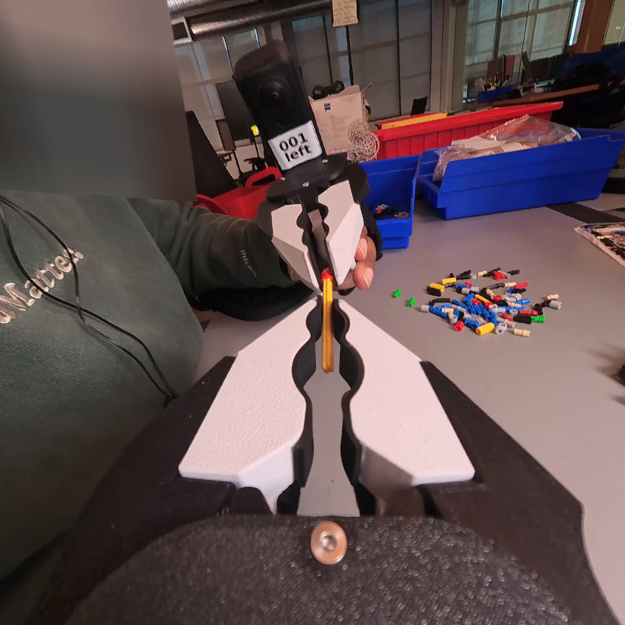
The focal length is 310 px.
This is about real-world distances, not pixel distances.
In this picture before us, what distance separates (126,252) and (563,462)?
37.5 centimetres

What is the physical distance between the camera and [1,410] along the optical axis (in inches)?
6.42

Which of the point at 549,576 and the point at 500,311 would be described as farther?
the point at 500,311

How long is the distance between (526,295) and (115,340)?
39.2 cm

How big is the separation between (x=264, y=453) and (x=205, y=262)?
39.1 cm

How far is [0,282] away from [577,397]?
37.4 centimetres

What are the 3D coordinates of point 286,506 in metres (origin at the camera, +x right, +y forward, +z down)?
(-0.015, 0.182, 0.119)

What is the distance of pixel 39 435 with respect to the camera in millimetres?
173

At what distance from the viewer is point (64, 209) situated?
0.251m

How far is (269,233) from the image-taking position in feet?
0.719

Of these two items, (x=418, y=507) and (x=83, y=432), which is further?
(x=83, y=432)

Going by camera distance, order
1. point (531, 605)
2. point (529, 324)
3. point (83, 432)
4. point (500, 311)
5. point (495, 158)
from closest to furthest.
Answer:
point (531, 605)
point (83, 432)
point (529, 324)
point (500, 311)
point (495, 158)

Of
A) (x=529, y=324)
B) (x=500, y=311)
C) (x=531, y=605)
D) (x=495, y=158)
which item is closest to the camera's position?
(x=531, y=605)

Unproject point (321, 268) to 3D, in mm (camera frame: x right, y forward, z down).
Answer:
(8, 257, -36)

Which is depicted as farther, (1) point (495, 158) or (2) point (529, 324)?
(1) point (495, 158)

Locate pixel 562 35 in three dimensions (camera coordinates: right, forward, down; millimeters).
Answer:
(4019, 4899, -4435)

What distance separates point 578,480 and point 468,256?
1.077 ft

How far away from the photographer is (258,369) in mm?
91

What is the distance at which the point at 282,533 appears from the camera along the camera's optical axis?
0.161 ft

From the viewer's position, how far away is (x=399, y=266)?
0.445 metres

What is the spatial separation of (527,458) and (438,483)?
0.86 inches

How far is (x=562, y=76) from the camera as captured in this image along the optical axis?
2742 millimetres

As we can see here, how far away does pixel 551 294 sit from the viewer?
31.4 centimetres
